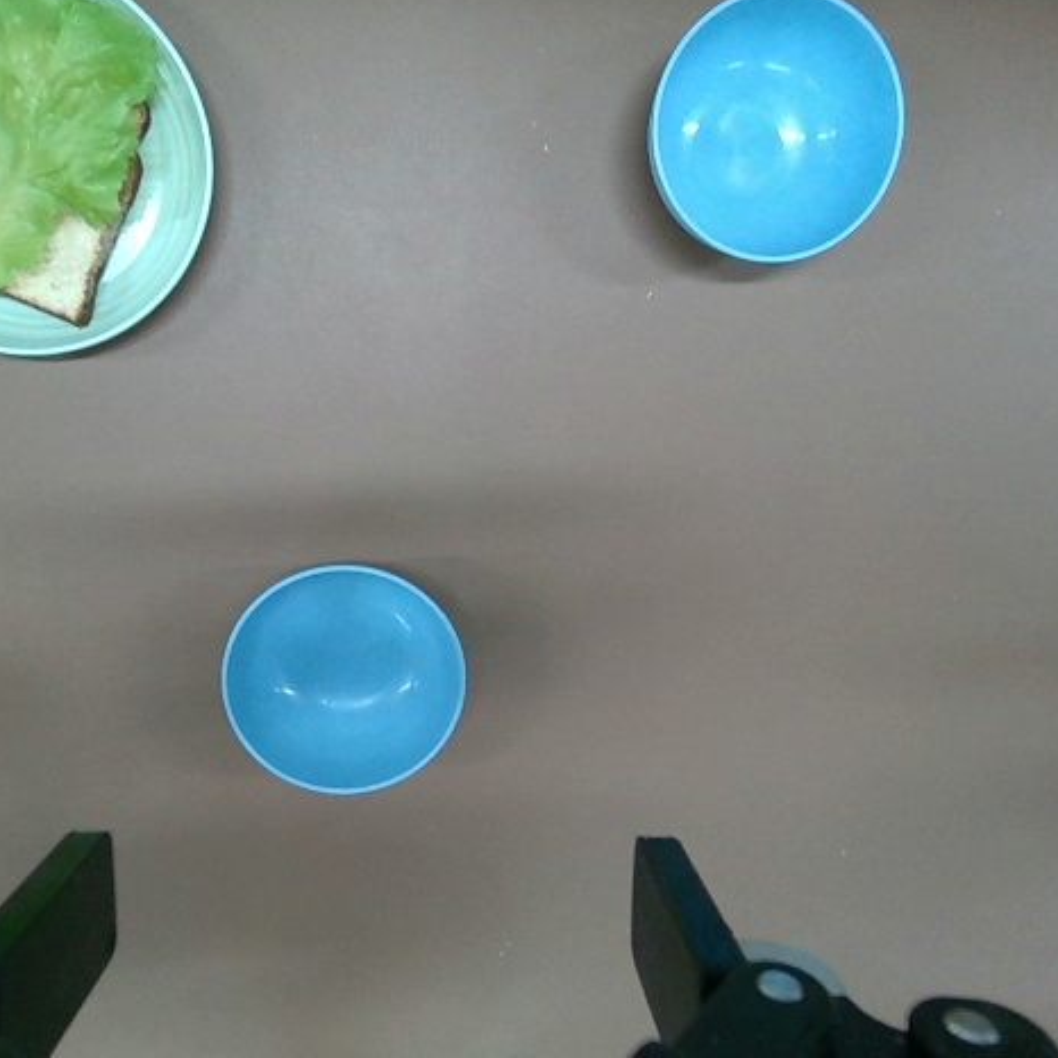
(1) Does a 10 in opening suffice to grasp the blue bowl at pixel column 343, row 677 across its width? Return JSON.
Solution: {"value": true}
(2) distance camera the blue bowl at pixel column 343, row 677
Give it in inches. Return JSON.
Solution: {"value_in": 21.1}
